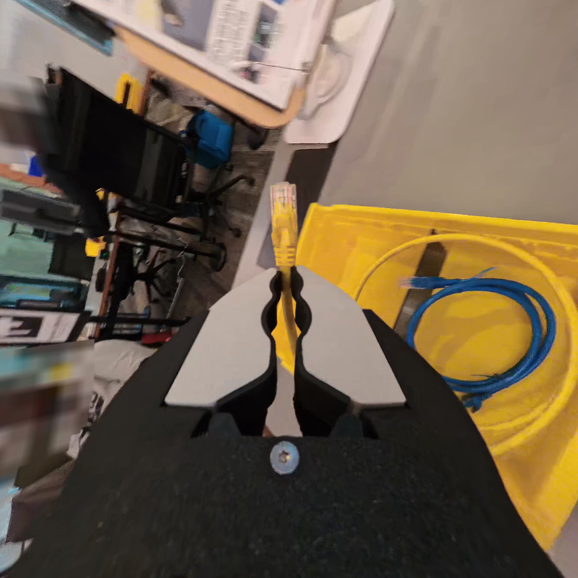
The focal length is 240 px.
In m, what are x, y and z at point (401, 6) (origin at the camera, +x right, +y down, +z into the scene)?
(0.173, -0.434, 0.373)

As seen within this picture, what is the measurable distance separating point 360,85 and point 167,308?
281.5 centimetres

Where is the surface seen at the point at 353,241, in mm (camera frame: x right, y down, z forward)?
(98, -72, 371)

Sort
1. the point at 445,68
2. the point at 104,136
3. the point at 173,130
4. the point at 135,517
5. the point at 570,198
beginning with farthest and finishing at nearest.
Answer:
the point at 173,130, the point at 104,136, the point at 445,68, the point at 570,198, the point at 135,517

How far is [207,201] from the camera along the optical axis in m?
1.898

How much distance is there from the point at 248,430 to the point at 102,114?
1.611 m

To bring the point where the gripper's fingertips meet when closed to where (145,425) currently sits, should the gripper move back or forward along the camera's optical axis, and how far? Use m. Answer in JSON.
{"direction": "back", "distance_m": 0.085}

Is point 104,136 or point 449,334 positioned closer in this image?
point 449,334

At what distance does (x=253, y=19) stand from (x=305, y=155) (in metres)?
0.211

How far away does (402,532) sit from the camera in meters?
0.040

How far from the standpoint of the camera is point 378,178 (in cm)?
36.6

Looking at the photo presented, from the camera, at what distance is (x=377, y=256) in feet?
1.140

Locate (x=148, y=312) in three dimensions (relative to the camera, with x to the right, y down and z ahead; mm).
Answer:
(-1807, 304, 3121)

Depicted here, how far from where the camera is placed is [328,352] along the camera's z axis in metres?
0.077

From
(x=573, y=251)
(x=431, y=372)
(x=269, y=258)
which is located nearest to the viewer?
(x=431, y=372)

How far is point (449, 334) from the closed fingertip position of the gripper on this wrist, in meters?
0.238

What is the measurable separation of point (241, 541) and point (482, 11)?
0.517 metres

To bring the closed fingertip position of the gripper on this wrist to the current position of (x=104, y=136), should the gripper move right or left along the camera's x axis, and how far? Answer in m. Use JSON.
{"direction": "left", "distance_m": 0.946}

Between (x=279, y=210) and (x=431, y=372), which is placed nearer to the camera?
(x=431, y=372)

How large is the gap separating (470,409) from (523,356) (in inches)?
2.91

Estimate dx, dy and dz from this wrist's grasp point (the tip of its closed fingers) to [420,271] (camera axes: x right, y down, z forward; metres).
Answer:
(0.167, -0.012, 0.163)

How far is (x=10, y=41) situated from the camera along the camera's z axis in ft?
12.731

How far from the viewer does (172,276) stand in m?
2.674

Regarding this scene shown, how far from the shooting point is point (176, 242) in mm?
2674

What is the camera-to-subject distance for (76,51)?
14.087 ft

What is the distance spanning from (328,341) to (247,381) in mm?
29

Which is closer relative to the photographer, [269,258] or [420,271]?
[420,271]
